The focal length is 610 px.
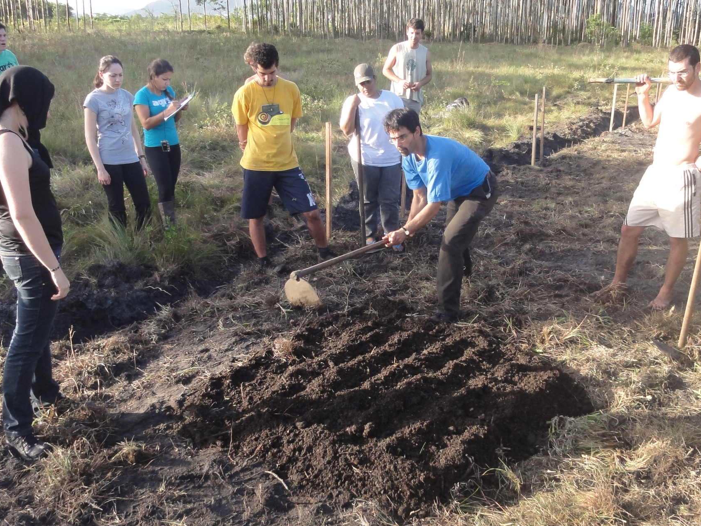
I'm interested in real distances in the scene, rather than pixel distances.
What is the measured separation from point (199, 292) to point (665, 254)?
163 inches

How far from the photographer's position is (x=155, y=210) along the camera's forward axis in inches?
230

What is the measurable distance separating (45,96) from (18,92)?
119 mm

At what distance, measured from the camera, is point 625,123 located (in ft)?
43.0

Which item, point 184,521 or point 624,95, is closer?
point 184,521

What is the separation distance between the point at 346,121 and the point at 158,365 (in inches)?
98.8

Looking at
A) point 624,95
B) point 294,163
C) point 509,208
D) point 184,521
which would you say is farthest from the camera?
point 624,95

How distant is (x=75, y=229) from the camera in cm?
584

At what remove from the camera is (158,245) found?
536 centimetres

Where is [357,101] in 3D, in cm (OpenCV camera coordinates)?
(7, -135, 520)

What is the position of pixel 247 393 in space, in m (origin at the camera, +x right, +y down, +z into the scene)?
(-0.58, 0.74, 3.47)

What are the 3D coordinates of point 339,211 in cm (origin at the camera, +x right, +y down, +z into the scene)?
(-12, -56, 684)

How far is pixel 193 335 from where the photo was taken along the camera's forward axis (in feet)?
14.4

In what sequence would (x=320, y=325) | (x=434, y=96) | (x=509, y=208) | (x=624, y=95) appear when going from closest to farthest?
(x=320, y=325) → (x=509, y=208) → (x=434, y=96) → (x=624, y=95)

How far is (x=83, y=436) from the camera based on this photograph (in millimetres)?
3140

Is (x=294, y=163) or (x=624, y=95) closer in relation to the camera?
(x=294, y=163)

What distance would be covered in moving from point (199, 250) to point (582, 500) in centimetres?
389

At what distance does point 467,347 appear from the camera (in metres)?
3.85

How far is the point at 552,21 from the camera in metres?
28.5

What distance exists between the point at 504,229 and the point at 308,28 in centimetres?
2283

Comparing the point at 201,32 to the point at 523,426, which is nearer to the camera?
the point at 523,426

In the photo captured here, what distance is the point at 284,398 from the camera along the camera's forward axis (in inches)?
133

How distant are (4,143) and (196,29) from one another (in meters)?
23.4
